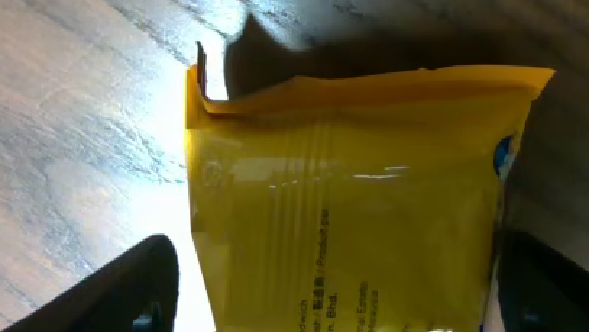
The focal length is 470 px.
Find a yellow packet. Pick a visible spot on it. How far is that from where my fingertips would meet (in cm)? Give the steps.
Where the fingertips would meet: pixel (334, 269), depth ≈ 9.5 cm
Yellow packet: pixel (348, 166), depth ≈ 7.3 cm
Forward = object depth - fingertip depth = 7.3 - 9.5 = -2.2 cm
Right of the fingertips ≈ 0.2 cm
Down from the fingertips ≈ -2.4 cm
Distance = √(forward² + right² + down²) = √((-2.2)² + 0.2² + (-2.4)²) = 3.3 cm
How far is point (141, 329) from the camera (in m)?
0.08
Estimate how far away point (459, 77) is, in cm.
7.6
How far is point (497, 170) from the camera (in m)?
0.07
